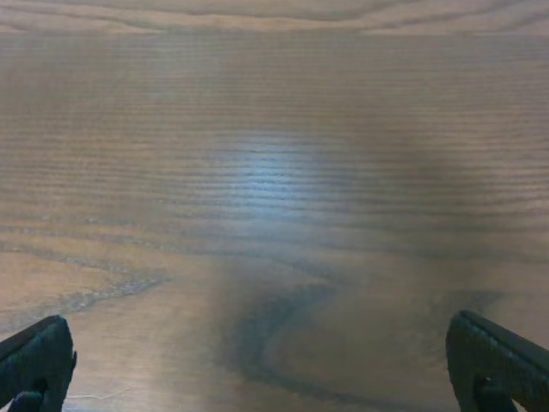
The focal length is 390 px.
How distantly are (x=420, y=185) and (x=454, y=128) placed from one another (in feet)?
0.157

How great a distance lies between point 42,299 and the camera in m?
0.179

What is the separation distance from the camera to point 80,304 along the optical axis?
17.8cm

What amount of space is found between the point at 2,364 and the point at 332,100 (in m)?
0.215

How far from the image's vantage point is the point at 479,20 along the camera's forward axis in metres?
0.278

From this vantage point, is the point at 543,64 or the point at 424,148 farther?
the point at 543,64

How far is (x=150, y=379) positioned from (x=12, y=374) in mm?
103

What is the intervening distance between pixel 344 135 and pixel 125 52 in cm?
16.0

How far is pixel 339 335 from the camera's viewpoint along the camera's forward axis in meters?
0.175

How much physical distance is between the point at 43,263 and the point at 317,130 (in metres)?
0.165

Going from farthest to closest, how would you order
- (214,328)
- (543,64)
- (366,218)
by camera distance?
(543,64)
(366,218)
(214,328)

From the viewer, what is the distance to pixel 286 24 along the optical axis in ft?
0.901

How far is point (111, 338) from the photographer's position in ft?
0.563

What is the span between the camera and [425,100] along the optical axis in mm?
243

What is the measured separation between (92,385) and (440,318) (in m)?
0.157

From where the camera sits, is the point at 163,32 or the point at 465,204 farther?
the point at 163,32

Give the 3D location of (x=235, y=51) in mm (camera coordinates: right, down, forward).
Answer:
(-27, -105, 261)

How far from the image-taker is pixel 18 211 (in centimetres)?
20.1

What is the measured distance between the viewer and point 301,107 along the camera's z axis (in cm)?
23.8

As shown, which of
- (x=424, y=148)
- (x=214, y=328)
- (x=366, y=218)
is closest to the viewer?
(x=214, y=328)

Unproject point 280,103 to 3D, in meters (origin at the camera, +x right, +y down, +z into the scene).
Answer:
(0.003, -0.064, 0.240)

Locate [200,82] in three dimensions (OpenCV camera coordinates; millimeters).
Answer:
(-48, -80, 247)

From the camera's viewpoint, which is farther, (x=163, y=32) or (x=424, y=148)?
(x=163, y=32)
